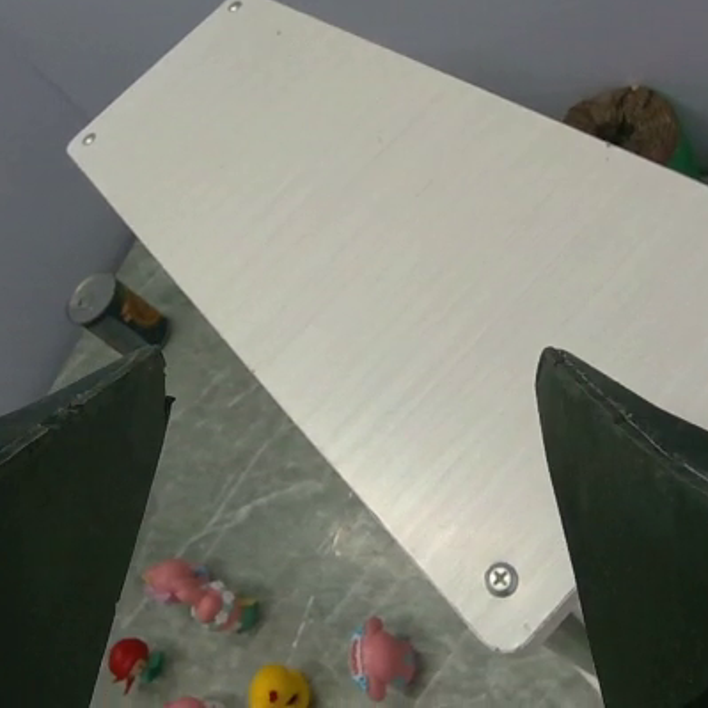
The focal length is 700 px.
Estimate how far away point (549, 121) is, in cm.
35.9
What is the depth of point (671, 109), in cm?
62.5
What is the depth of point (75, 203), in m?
1.003
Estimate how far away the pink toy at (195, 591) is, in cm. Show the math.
Physical size ≈ 10.9 cm
Opposite edges: (151, 567), (252, 624)
Apparent size = √((252 - 151)² + (624 - 567)²) = 116 px
Distance = focal length · physical size / apparent size = 700 · 10.9 / 116 = 65.8 cm
